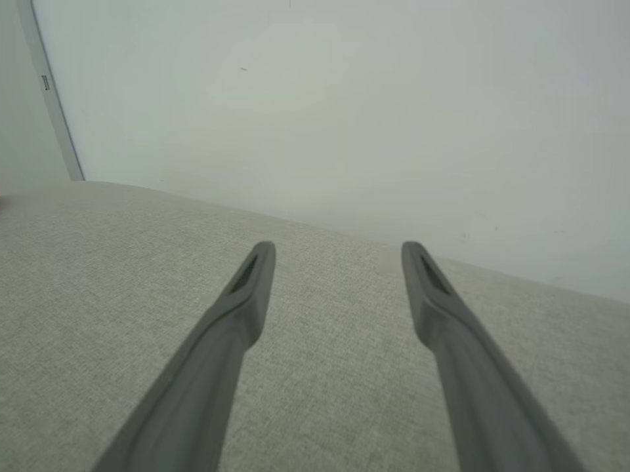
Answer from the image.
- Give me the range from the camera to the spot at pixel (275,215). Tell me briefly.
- Around 62.1 cm.
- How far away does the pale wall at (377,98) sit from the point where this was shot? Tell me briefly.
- That's 43.8 cm.
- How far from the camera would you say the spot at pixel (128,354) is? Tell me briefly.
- 17.7 cm.
